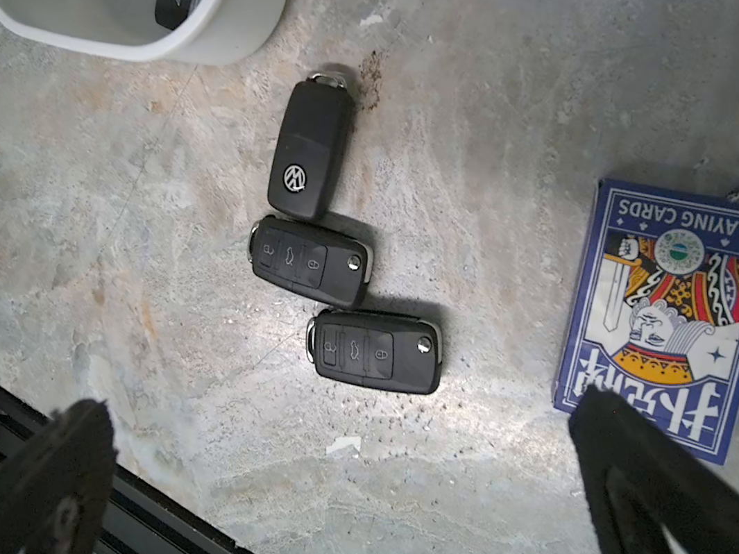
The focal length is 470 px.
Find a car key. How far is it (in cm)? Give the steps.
Position in the image: (379, 351)
Edge pixels: (307, 339), (440, 360)
Size in pixels = √((440 − 307)² + (360 − 339)²) = 135 px
Real size ≈ 6.6 cm
Distance from the camera = focal length × real size ÷ size in pixels = 470 × 6.6 ÷ 135 = 23.0 cm
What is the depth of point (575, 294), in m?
0.192
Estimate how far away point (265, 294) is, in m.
0.257
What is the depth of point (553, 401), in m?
0.192
